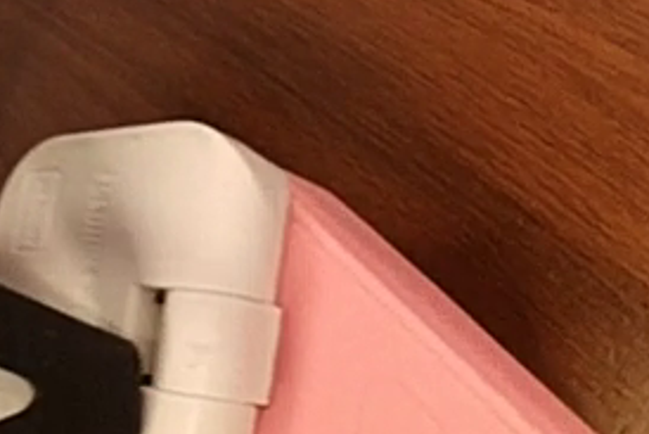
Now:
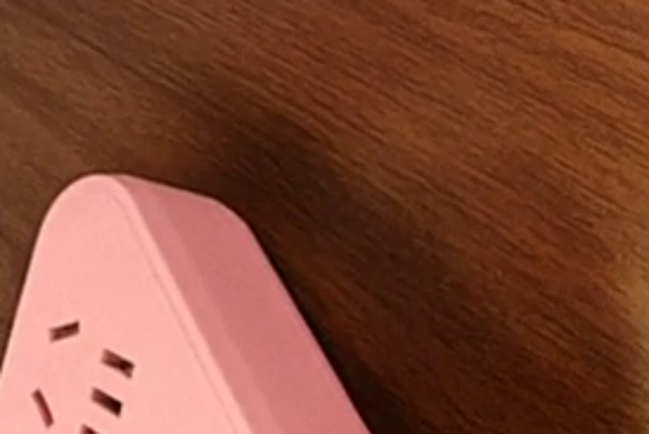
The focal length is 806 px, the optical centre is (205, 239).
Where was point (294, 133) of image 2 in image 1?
[518, 216]
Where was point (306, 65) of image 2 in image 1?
[534, 146]
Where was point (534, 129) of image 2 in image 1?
out of view
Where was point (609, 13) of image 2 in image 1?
out of view
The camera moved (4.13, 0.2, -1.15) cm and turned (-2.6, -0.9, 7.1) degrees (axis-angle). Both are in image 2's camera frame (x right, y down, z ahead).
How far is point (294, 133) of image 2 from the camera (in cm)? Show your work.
In image 1: (518, 216)
Lens distortion: too large to triangulate
Depth by eye ~ 15.0 cm
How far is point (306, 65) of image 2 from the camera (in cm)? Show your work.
In image 1: (534, 146)
Lens distortion: too large to triangulate
Depth by eye ~ 15.1 cm
